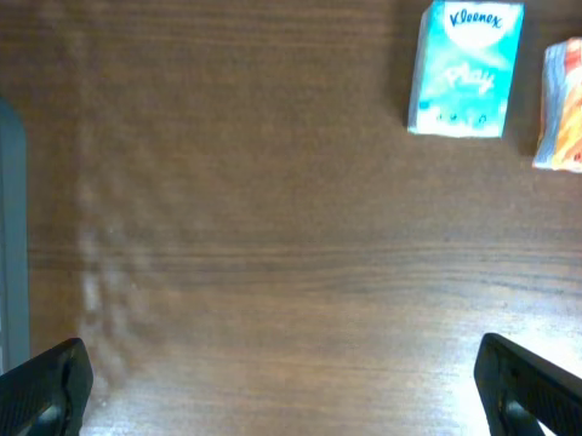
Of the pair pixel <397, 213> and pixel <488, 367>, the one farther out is pixel <397, 213>.
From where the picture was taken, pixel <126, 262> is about 0.298 m away.
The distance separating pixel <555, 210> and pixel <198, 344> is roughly 0.277 m.
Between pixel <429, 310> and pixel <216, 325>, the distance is 0.160 m.
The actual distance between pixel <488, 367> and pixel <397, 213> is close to 0.193 m.
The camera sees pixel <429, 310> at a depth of 0.289 m.
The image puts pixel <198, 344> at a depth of 0.307 m.
